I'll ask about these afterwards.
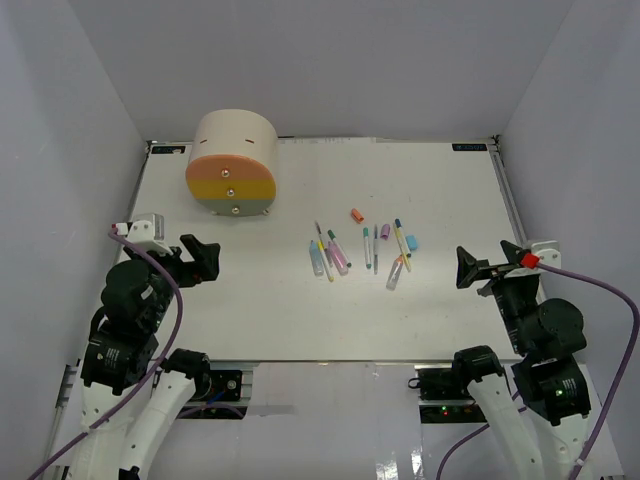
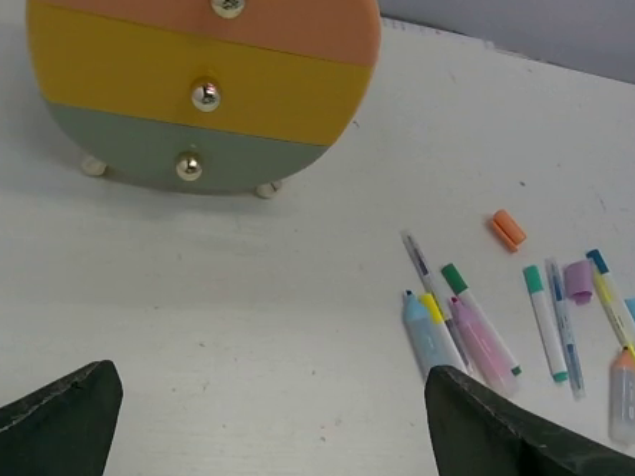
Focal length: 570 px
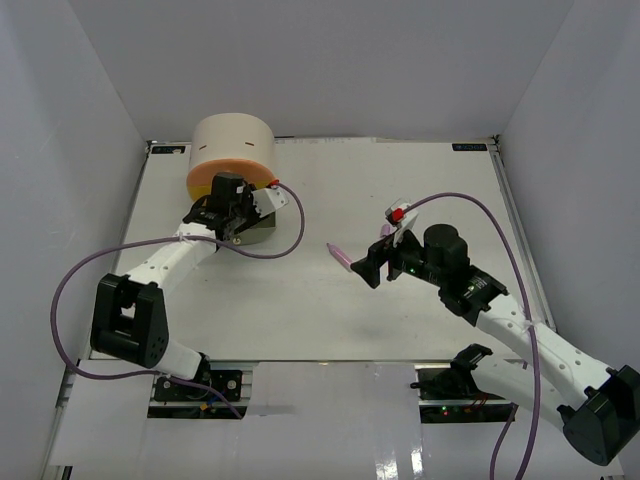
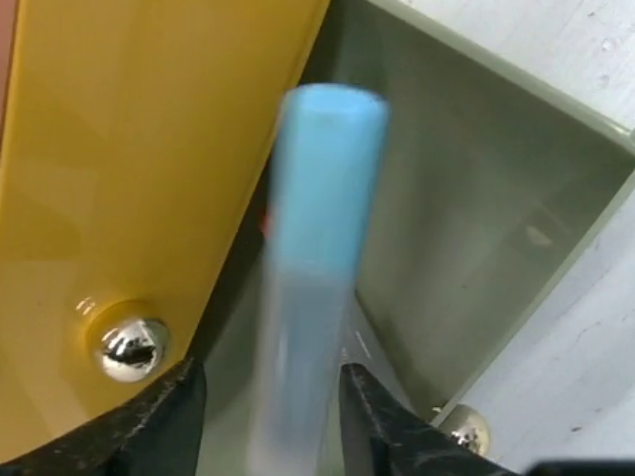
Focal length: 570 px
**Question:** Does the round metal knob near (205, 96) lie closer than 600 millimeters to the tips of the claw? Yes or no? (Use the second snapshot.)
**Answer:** Yes.

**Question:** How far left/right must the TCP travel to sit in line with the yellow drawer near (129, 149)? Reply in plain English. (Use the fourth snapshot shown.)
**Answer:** Maybe 31 millimeters left.

